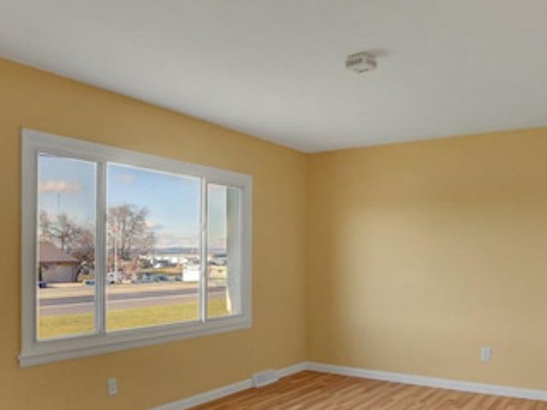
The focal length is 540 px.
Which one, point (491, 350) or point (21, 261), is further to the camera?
point (491, 350)

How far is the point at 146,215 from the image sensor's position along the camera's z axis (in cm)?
471

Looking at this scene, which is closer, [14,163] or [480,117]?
[14,163]

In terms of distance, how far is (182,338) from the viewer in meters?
4.86

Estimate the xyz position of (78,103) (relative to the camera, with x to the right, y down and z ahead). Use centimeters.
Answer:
(-147, -75, 414)

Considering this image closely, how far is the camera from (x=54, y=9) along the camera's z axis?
3.00 m

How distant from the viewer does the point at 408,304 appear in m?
6.09

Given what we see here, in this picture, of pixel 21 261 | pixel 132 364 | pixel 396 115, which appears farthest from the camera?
pixel 396 115

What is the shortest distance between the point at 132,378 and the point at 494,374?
3.67 metres

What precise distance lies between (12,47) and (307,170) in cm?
411

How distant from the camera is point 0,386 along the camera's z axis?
11.2 ft

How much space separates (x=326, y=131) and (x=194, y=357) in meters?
2.67

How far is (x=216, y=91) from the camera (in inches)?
173

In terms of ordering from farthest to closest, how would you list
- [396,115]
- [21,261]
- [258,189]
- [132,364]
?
1. [258,189]
2. [396,115]
3. [132,364]
4. [21,261]

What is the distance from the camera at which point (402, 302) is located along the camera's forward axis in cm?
614

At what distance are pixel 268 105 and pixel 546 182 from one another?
2.89 metres

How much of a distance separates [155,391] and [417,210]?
3.47 meters

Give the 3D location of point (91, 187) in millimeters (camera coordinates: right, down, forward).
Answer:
(-1406, -122, 4190)

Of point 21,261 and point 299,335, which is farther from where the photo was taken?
point 299,335

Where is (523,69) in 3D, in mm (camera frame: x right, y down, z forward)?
(1726, -917, 3930)

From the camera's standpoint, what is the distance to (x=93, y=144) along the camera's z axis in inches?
165

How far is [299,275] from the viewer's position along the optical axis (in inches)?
266

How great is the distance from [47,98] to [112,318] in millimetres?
1714
